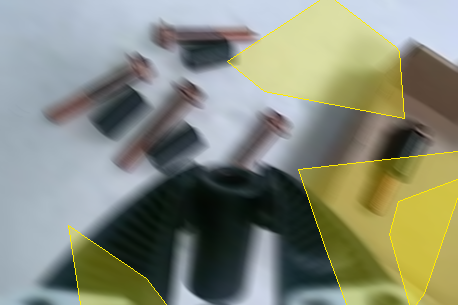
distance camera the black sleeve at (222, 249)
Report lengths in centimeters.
12.2
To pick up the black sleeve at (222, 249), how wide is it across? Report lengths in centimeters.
1.8
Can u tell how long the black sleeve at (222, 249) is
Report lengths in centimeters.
4.1
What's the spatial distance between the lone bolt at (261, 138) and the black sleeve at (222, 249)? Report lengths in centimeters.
17.5
